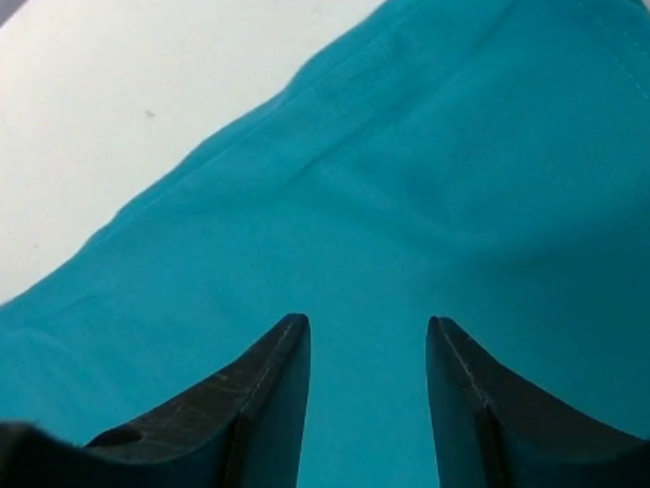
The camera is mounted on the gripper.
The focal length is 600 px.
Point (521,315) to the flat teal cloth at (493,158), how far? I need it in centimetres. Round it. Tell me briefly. Taking depth into account, point (521,315) and the flat teal cloth at (493,158) are 5 centimetres apart.
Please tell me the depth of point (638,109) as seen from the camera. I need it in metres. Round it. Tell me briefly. The camera sees point (638,109) at a depth of 0.17 metres.
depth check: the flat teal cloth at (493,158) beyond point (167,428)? Yes.
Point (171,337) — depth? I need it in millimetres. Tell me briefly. From the viewpoint of this photo, point (171,337) is 259 millimetres away.
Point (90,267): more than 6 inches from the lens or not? Yes.
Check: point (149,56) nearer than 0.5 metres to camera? Yes.
